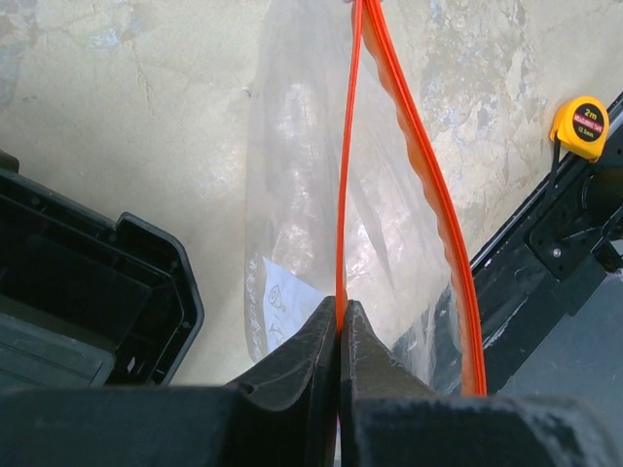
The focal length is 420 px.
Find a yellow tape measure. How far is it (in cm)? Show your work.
Pixel: (581, 119)
Endpoints: (570, 149), (596, 98)
Span in the image = sqrt((596 - 570)^2 + (149 - 98)^2) = 57 px
Actual span ≈ 6.1 cm
Depth = focal length * actual span / span in the image = 420 * 6.1 / 57 = 44.9 cm
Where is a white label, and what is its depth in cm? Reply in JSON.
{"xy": [291, 299], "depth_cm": 37.7}
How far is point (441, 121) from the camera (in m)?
0.407
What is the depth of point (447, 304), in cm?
41.7
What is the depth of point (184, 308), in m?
0.254
